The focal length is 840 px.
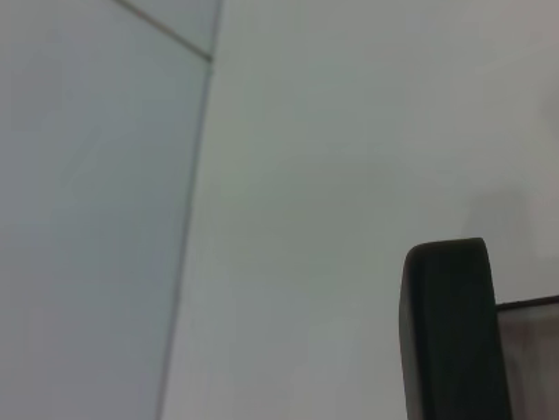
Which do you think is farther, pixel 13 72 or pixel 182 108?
pixel 182 108

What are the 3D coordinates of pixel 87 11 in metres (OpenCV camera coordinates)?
(-0.090, -0.093, 0.387)

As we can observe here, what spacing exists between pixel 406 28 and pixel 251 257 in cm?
12.4

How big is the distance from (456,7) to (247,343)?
169 mm

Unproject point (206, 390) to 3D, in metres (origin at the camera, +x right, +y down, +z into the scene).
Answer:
(-0.033, 0.081, 0.378)

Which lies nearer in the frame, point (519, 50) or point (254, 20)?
point (519, 50)

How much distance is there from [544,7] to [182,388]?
0.223 m

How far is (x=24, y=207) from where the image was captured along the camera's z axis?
0.344m

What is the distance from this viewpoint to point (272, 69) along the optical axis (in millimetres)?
423

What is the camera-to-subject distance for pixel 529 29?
33.2 cm

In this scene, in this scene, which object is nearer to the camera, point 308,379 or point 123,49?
point 308,379

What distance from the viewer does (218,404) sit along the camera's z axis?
37.0 cm

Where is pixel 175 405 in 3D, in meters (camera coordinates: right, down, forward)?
(-0.047, 0.089, 0.385)

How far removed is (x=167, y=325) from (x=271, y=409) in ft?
0.240

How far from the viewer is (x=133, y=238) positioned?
38.9cm

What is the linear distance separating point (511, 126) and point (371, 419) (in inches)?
4.76

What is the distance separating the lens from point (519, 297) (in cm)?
29.8

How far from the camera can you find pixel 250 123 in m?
0.420

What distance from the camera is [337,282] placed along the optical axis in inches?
13.84

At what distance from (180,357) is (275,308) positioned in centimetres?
5.8

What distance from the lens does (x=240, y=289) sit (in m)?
0.385
